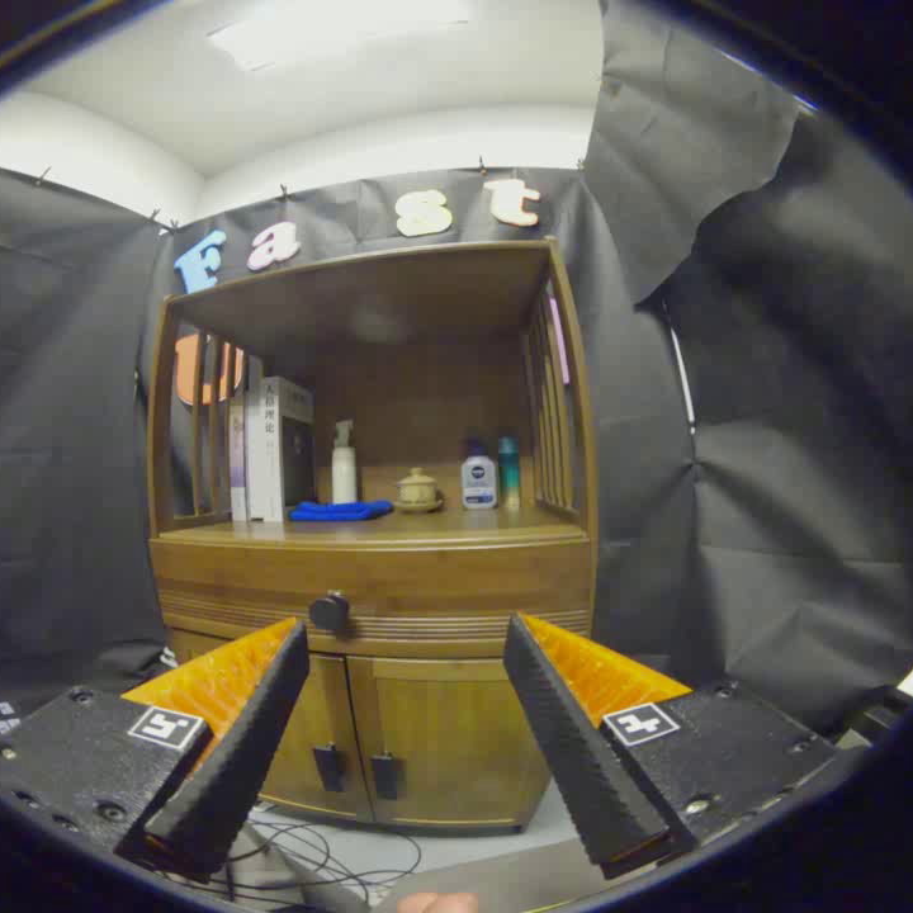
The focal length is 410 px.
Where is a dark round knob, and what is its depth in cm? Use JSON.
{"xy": [331, 610], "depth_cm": 38.2}
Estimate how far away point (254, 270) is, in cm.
110.2
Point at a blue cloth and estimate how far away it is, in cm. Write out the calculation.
Position in the image: (365, 511)
Opposite edges: (290, 512), (390, 509)
Apparent size = sqrt((390 - 290)**2 + (512 - 509)**2) = 100 px
Actual size ~ 18.9 cm
Depth = focal length * actual size / apparent size = 410 * 18.9 / 100 = 77.5 cm
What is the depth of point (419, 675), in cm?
39.0
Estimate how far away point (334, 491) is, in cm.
83.8
